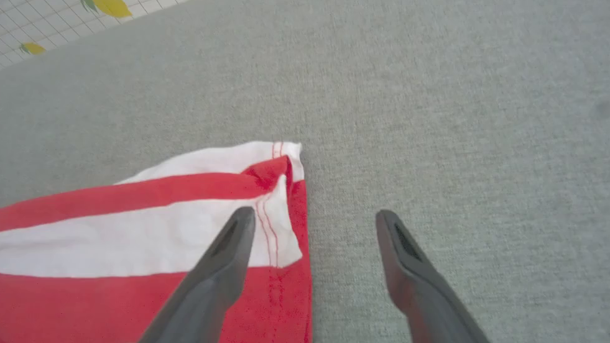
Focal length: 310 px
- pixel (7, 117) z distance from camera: 32cm
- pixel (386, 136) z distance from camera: 18cm
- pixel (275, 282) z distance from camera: 14cm
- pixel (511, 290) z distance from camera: 12cm
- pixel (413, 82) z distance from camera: 19cm
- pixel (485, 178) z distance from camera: 15cm
